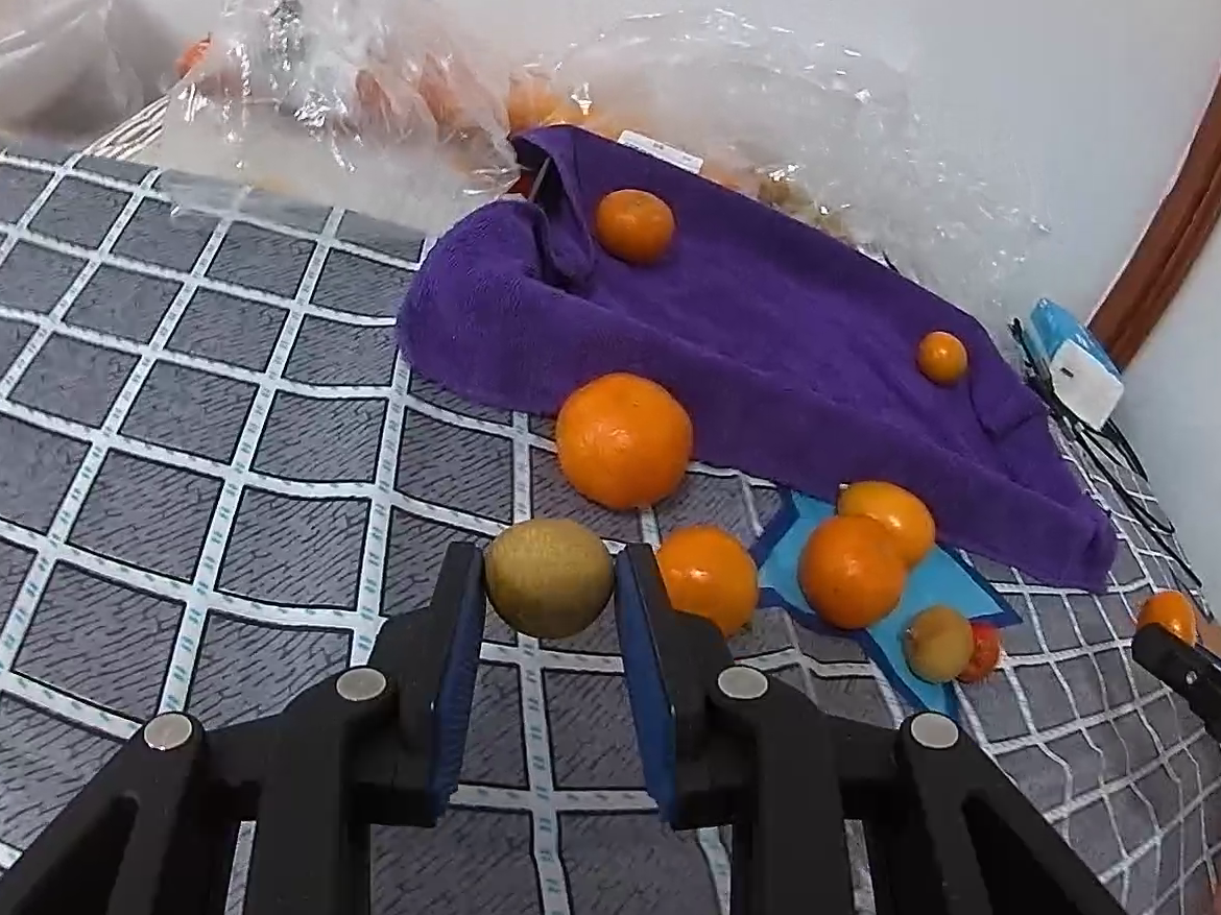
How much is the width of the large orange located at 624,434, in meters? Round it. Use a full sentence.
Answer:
The width across the large orange located at 624,434 works out to 0.04 metres.
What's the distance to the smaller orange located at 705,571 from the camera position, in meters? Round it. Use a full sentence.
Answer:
In this image, the depth of the smaller orange located at 705,571 is roughly 0.16 metres.
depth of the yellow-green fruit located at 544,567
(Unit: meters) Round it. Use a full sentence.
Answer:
In this image, the depth of the yellow-green fruit located at 544,567 is roughly 0.11 metres.
